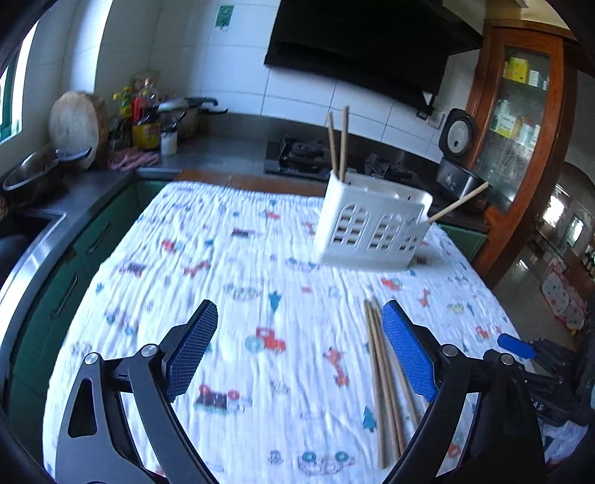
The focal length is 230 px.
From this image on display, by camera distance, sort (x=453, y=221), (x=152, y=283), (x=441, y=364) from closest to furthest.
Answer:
(x=441, y=364) < (x=152, y=283) < (x=453, y=221)

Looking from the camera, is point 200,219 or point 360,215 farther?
point 200,219

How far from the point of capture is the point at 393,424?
17.5 cm

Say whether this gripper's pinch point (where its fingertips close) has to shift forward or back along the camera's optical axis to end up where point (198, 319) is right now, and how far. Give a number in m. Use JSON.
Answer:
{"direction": "back", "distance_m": 0.041}

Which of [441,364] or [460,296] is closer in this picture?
[441,364]

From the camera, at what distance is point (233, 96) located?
924mm

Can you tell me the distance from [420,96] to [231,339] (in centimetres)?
132.6

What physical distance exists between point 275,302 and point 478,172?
142.3 cm

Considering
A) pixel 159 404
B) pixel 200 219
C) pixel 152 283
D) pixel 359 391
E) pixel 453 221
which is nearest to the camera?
pixel 159 404

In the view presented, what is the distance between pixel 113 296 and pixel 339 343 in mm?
306

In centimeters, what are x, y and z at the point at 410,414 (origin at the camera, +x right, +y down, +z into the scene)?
(12.8, 20.1, 18.6)

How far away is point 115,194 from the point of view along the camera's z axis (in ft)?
1.651

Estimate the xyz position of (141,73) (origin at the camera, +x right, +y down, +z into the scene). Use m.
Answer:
(-0.744, -0.780, 0.656)

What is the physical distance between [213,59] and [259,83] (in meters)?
0.277

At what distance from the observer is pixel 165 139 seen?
2.162 feet

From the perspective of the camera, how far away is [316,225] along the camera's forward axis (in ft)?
1.562

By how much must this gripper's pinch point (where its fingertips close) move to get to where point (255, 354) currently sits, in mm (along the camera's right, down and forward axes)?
(-49, 91, 98)

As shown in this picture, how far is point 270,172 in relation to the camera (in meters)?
0.709

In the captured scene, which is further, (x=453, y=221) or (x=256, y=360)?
(x=453, y=221)

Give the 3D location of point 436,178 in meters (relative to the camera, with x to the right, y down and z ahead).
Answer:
(0.723, -0.329, 1.029)

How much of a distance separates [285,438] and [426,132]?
1461 millimetres

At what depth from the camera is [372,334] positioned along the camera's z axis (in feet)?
0.899

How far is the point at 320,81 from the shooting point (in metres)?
0.918

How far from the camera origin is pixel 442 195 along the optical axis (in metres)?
1.015

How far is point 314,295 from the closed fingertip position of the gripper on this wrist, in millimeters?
193

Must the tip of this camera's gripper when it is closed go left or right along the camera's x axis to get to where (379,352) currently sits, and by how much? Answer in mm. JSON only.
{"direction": "right", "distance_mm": 99}

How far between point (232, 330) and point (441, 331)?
31.4cm
